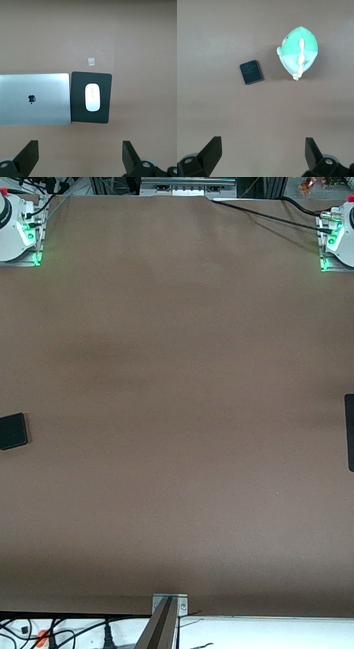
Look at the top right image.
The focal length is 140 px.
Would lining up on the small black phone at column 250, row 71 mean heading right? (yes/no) No
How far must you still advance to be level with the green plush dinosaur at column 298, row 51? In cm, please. 22.4
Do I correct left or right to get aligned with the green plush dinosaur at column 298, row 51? right
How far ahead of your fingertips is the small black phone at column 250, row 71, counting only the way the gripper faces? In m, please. 0.418
